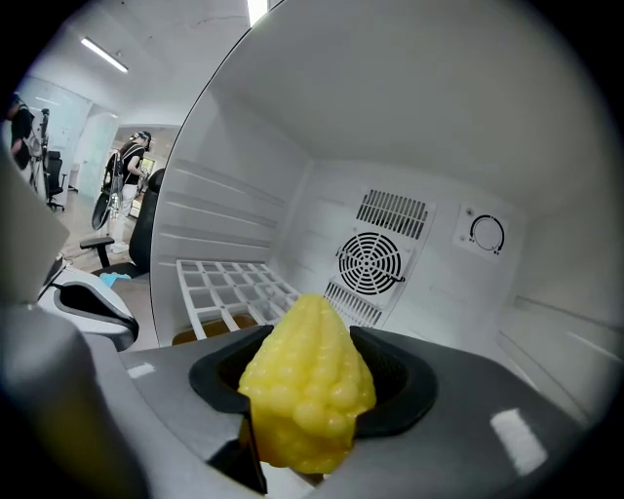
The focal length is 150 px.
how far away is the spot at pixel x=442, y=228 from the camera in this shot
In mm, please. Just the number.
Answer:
144
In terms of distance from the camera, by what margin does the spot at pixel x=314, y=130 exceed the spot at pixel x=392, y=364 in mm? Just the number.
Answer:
118
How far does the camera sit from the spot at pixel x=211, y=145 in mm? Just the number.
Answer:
141
